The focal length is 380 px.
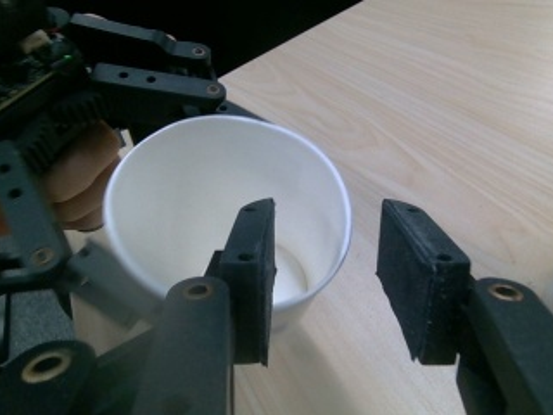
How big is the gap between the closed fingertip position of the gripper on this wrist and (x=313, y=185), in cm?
2.9

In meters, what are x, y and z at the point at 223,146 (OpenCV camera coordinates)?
(-0.019, -0.023, 0.140)

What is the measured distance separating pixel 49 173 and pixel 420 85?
11.55 inches

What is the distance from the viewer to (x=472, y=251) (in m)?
0.208

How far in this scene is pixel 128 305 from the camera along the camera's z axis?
109mm

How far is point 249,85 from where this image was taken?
42.1 cm

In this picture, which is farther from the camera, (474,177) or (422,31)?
(422,31)

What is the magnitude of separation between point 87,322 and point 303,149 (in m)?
0.212

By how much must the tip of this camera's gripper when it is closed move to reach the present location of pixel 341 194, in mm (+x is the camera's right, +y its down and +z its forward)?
(7, -11, 14)

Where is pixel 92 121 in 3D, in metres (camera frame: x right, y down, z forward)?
(-0.071, -0.033, 0.149)

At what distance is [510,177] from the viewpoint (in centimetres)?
23.3

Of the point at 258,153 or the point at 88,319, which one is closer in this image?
the point at 258,153

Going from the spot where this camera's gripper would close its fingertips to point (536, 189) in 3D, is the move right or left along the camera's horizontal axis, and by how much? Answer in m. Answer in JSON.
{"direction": "right", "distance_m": 0.145}

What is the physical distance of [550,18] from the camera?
0.337 meters

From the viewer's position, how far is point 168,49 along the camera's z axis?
157 mm

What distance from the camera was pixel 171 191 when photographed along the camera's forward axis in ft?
0.406

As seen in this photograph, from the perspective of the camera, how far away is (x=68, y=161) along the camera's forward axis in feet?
0.524

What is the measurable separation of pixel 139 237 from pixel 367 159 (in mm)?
214

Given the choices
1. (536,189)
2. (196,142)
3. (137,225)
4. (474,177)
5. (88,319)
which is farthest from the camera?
(88,319)

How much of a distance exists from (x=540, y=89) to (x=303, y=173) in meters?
0.252

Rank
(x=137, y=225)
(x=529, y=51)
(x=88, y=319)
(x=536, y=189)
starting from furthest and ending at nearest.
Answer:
(x=529, y=51) → (x=88, y=319) → (x=536, y=189) → (x=137, y=225)

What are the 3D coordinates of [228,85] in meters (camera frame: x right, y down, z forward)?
(-0.054, -0.141, 0.436)

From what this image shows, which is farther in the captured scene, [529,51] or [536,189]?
[529,51]

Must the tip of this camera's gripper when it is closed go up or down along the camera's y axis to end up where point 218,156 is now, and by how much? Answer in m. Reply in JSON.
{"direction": "up", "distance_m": 0.025}

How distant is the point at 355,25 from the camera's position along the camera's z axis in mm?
445

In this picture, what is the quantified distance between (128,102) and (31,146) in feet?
0.122

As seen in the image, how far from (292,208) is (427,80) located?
249 millimetres
